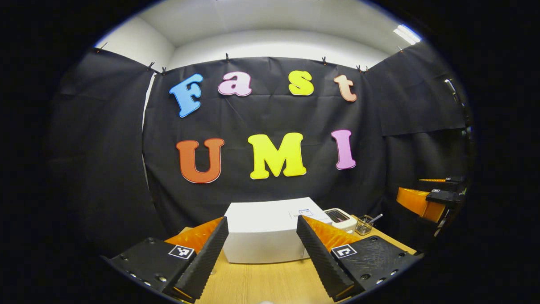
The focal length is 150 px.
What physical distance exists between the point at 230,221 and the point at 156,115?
867 mm

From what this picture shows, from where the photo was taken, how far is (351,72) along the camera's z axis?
930 mm

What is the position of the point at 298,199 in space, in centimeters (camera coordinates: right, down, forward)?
(13.4, 24.4, 61.3)

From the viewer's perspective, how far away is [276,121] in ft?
2.77

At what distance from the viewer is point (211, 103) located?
0.79 metres

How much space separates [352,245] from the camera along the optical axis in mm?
64

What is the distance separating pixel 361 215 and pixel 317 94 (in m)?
1.07

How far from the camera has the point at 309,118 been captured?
868mm

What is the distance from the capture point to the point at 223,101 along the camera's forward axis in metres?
0.80

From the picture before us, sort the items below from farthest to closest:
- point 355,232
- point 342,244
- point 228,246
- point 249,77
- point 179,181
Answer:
point 249,77 → point 179,181 → point 355,232 → point 228,246 → point 342,244

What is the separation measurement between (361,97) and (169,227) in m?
1.82

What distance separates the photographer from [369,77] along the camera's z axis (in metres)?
0.89

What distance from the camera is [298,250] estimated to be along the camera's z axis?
0.38 m

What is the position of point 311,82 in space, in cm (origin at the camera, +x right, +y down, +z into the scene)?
(29.7, -56.4, 88.1)

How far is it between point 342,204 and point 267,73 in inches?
44.99

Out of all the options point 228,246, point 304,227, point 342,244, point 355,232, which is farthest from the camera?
point 355,232

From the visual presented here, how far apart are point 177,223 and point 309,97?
131.7 cm

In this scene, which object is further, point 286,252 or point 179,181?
point 179,181

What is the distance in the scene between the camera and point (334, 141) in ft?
2.81

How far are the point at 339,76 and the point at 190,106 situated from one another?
112.3cm

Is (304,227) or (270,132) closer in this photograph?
(304,227)

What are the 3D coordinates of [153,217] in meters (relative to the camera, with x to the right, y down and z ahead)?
(-0.759, 0.478, 0.604)
